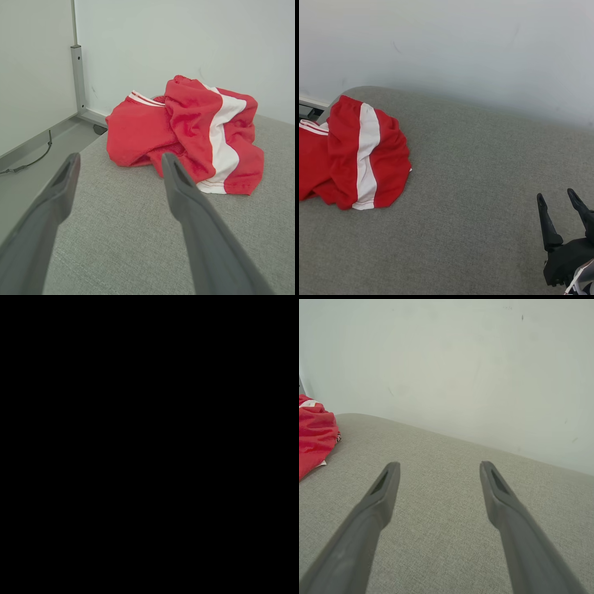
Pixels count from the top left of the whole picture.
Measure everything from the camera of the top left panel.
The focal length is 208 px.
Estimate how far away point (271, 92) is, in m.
0.57
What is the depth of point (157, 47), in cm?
68.5
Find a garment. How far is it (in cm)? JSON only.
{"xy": [186, 130], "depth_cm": 28.9}
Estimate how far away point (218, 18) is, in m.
0.56
